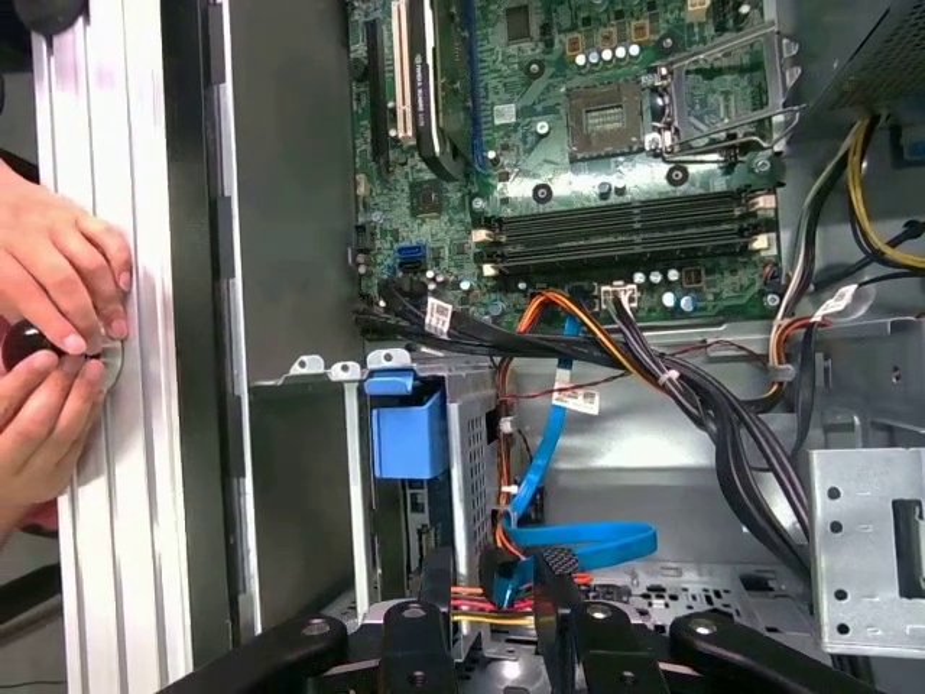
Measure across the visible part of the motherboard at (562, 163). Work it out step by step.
True span ≈ 24.8 cm
Edge pixels: (356, 163), (779, 163)
Span in pixels = 779 - 356 = 423 px
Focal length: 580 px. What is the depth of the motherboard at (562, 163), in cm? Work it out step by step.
Depth = focal length × true span / span in pixels = 580 × 24.8 / 423 = 34.0 cm
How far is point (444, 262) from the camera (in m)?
0.354
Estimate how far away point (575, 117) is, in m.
0.332
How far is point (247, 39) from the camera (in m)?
0.239
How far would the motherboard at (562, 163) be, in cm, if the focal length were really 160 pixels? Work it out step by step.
Depth = focal length × true span / span in pixels = 160 × 24.8 / 423 = 9.4 cm
